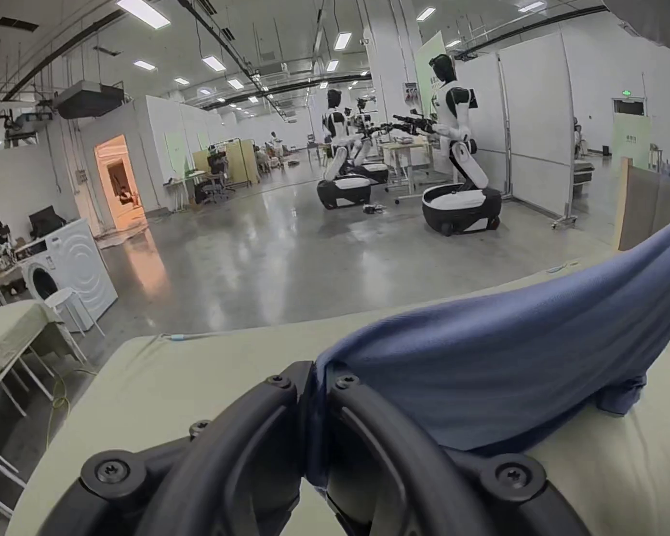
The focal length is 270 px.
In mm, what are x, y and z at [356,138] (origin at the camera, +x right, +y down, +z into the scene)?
(292, -1613, 3172)

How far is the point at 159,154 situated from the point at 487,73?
6634mm

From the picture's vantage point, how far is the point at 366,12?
152.12 inches

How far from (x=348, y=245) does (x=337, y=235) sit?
0.30 metres

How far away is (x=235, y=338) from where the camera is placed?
2.401ft

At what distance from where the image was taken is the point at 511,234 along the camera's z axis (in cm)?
208.9

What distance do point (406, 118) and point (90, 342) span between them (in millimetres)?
2956

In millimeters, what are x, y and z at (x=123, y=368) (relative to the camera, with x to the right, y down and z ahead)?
(-633, 321, 634)

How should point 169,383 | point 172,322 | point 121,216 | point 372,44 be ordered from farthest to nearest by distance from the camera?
point 121,216 > point 372,44 > point 172,322 > point 169,383

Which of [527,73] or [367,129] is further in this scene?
[367,129]

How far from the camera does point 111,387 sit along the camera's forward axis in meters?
0.56

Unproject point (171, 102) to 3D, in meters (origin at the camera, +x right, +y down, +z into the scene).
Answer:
(-4.321, -4.367, 5.516)

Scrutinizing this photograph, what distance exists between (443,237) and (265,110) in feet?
20.72

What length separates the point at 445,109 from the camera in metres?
1.90

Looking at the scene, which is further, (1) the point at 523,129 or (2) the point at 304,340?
(1) the point at 523,129

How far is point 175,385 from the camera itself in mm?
577

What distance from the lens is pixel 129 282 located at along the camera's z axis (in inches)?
97.92

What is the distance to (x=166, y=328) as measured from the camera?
1675 mm

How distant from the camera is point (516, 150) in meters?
2.47

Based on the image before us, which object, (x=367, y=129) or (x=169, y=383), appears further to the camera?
(x=367, y=129)

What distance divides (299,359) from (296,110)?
7316mm

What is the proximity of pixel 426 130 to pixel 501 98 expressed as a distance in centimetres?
162.2

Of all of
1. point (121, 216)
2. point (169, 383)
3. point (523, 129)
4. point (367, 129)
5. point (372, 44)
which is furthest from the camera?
point (121, 216)
